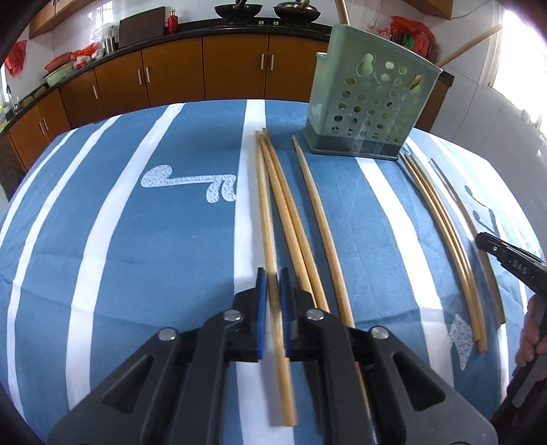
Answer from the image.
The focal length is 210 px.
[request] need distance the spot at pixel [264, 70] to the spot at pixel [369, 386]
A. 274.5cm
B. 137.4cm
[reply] B. 137.4cm
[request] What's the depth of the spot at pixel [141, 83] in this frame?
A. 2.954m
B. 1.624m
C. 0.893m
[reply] C. 0.893m
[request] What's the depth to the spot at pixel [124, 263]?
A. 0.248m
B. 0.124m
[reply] B. 0.124m
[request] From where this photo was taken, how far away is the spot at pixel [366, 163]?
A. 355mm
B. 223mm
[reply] B. 223mm
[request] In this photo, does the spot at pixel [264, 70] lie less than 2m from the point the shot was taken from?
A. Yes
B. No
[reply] A. Yes
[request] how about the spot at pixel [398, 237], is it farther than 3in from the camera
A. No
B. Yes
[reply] B. Yes
